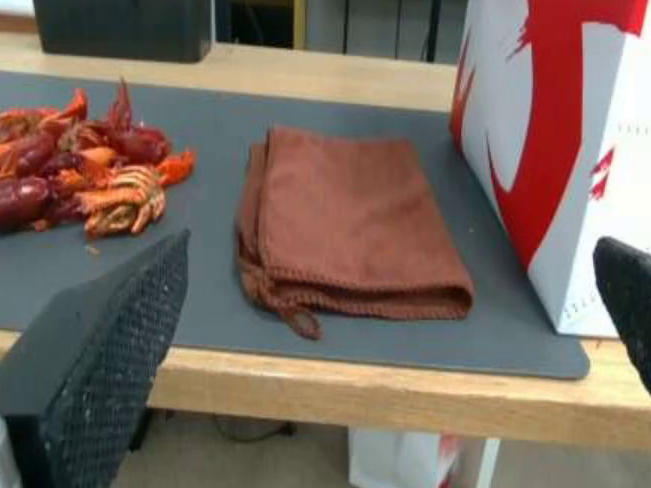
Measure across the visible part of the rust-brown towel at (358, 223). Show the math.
Real size ≈ 14.9 cm
Endpoints: (237, 241), (439, 212)
Size in the image = √((439 − 237)² + (241 − 212)²) = 204 px
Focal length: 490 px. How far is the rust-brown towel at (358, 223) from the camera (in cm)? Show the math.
Depth = focal length × real size ÷ size in the image = 490 × 14.9 ÷ 204 = 35.8 cm
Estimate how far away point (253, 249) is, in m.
0.301
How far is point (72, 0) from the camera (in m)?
0.690
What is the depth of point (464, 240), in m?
0.365
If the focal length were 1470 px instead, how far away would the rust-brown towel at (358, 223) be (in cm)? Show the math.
Depth = focal length × real size ÷ size in the image = 1470 × 14.9 ÷ 204 = 107.4 cm
